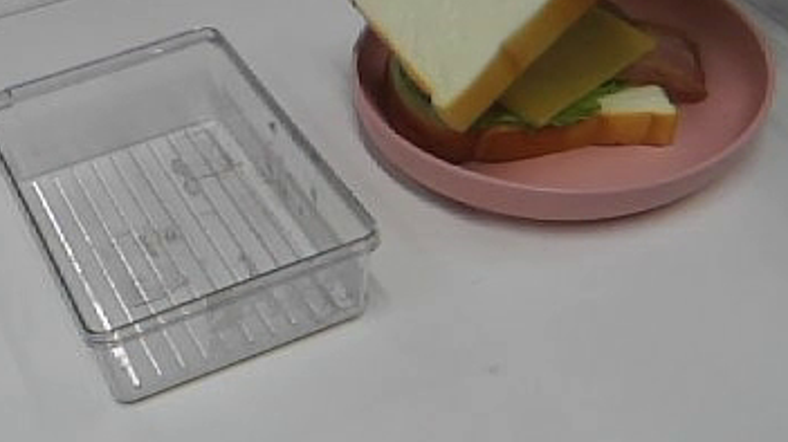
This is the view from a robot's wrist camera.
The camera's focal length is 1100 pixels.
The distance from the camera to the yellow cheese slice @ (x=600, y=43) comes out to 567 mm.
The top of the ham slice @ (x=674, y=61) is 29 mm above the tabletop.
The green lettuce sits 550 mm from the camera.
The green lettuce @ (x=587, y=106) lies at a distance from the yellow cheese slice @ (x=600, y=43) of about 41 mm.
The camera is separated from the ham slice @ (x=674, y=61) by 570 mm.
